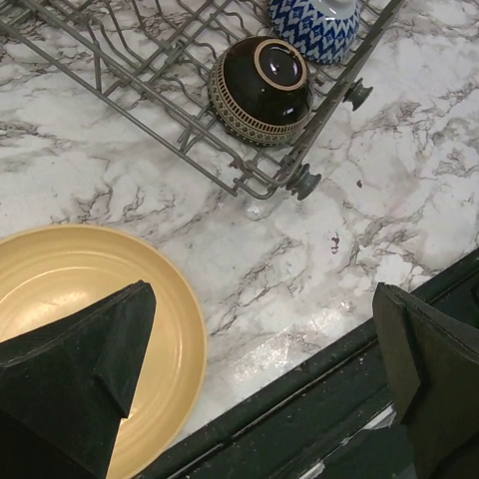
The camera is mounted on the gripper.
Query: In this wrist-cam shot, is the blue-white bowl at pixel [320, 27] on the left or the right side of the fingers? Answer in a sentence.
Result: From the hand's current position, the blue-white bowl at pixel [320, 27] is to the right.
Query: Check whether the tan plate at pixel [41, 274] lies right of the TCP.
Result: No.
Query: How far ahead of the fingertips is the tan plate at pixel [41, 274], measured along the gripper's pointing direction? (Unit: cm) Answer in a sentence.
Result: The approach depth from the fingertips to the tan plate at pixel [41, 274] is about 9.5 cm.
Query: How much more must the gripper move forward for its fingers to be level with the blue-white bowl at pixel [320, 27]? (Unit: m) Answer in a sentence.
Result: The forward offset of the blue-white bowl at pixel [320, 27] from the gripper's fingertips along the tool axis is 0.376 m.
